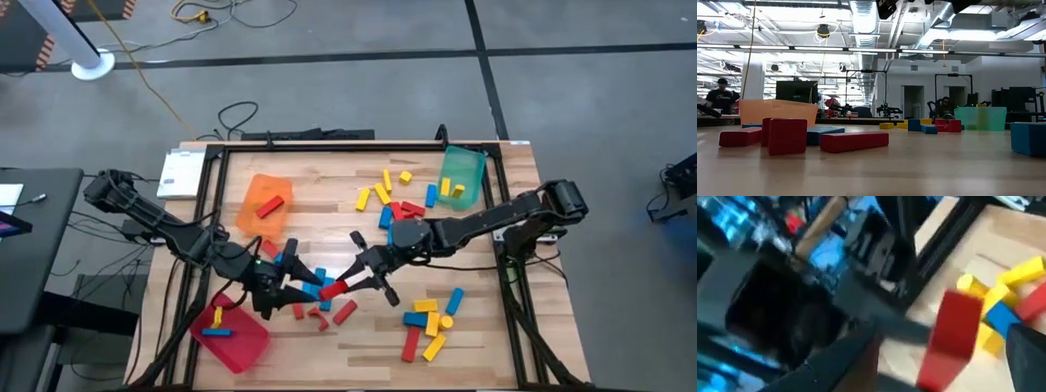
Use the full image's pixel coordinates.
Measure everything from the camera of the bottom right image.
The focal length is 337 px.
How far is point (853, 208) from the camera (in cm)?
187.5
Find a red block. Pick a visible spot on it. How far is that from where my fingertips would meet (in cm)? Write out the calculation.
Where the fingertips would meet: pixel (945, 337), depth: about 11.0 cm
Red block: pixel (950, 338), depth: about 12.4 cm
Ahead = object depth - fingertip depth = 12.4 - 11.0 = 1.4 cm
Right of the fingertips: about 0.3 cm
Down from the fingertips: about 0.3 cm
Straight-line distance = sqrt(ahead^2 + right^2 + down^2) = sqrt(1.4^2 + 0.3^2 + 0.3^2) = 1.5 cm
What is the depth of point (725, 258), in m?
0.20
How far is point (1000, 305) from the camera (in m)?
0.45
